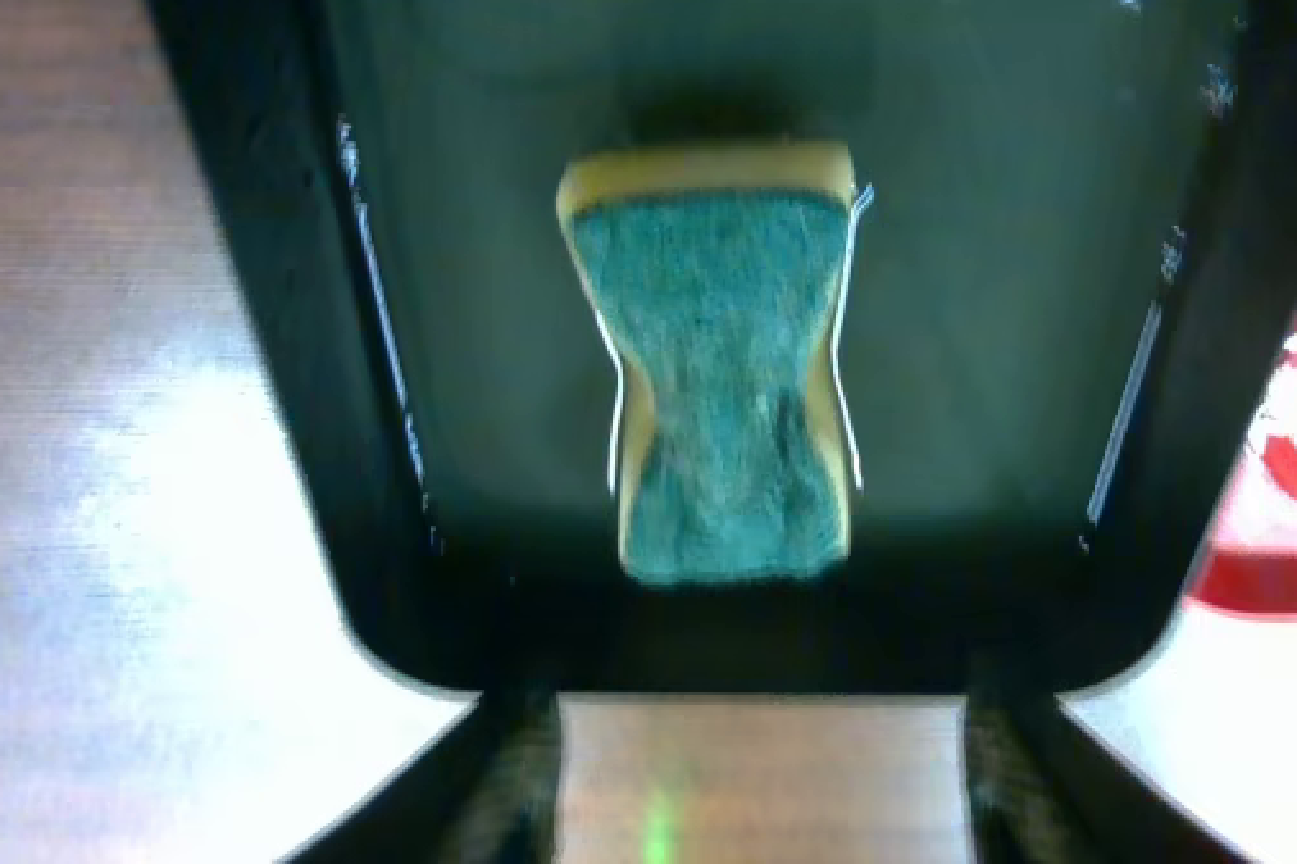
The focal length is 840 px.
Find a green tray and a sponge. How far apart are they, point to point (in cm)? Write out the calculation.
Green tray: pixel (972, 198), depth ≈ 17.4 cm
Sponge: pixel (716, 362), depth ≈ 16.4 cm
Offset in the image plane ≈ 6.3 cm
Depth offset = 17.4 - 16.4 = 1.0 cm
Total distance = √(offset in the image plane² + depth offset²) = √(6.3² + 1.0²) = 6.4 cm
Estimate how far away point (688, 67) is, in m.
0.160
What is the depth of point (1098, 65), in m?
0.160
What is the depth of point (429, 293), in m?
0.183
